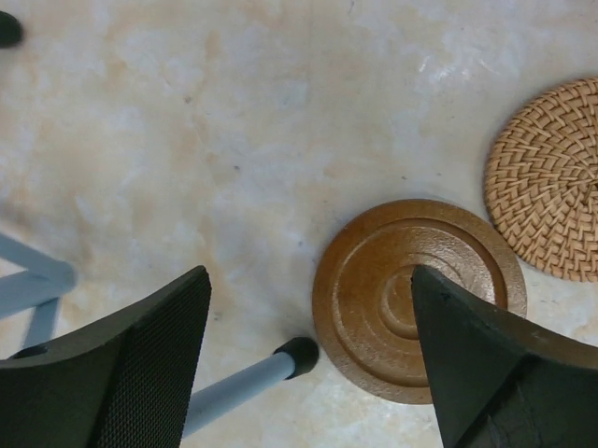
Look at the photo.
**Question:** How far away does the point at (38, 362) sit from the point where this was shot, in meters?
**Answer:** 0.062 meters

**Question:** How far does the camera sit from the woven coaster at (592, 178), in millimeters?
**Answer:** 193 millimeters

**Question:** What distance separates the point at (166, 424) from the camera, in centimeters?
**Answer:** 10.5 centimeters

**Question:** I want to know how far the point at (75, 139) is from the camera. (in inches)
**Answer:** 9.5 inches

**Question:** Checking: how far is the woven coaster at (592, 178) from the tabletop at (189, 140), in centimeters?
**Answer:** 21.2 centimeters

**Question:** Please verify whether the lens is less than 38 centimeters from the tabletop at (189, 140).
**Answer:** Yes

